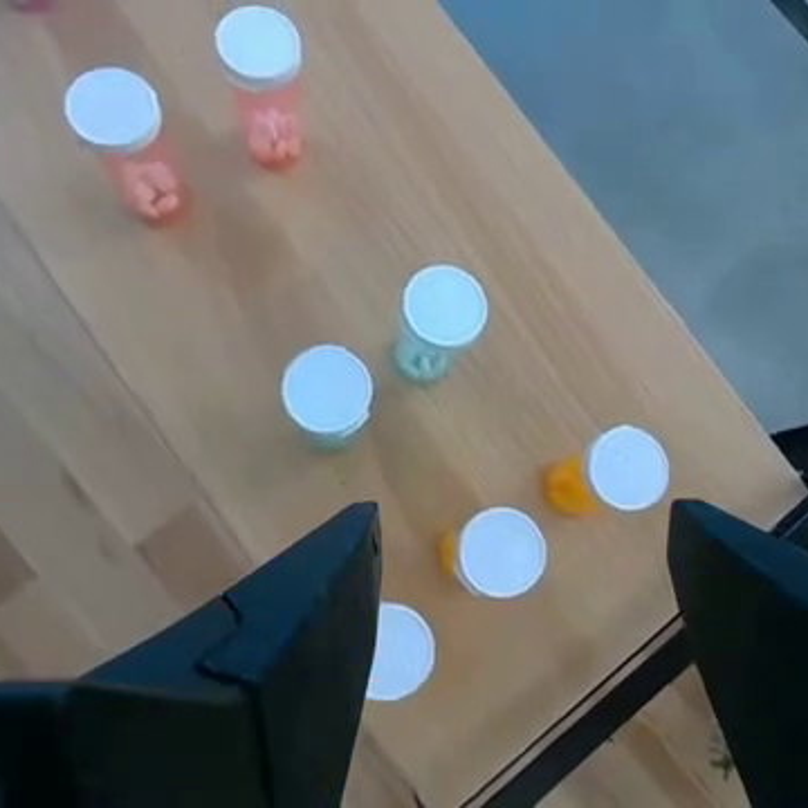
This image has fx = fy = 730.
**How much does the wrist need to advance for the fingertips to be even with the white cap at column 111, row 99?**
14.1 cm.

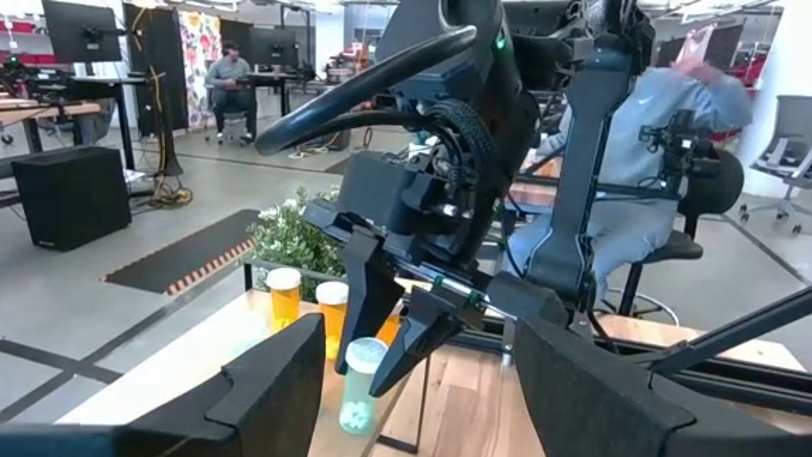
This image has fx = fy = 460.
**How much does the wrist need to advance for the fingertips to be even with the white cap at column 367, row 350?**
13.6 cm.

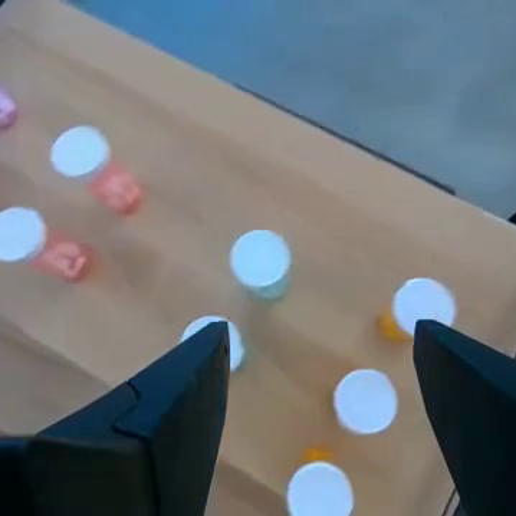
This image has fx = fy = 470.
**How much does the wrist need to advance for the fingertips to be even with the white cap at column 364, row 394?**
6.9 cm.

